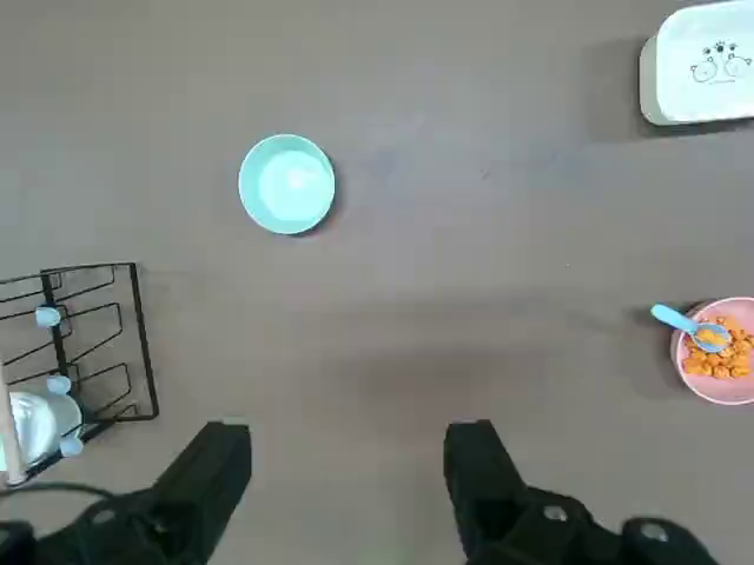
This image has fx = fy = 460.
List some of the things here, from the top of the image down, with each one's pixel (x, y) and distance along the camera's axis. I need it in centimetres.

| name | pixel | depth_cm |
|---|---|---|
| white plastic box | [698, 67] | 49.1 |
| light blue bowl | [286, 181] | 59.5 |
| blue spoon | [668, 316] | 53.2 |
| orange snack | [706, 336] | 56.9 |
| black wire rack | [99, 343] | 64.4 |
| orange snack | [692, 366] | 58.7 |
| pink bowl | [709, 384] | 58.1 |

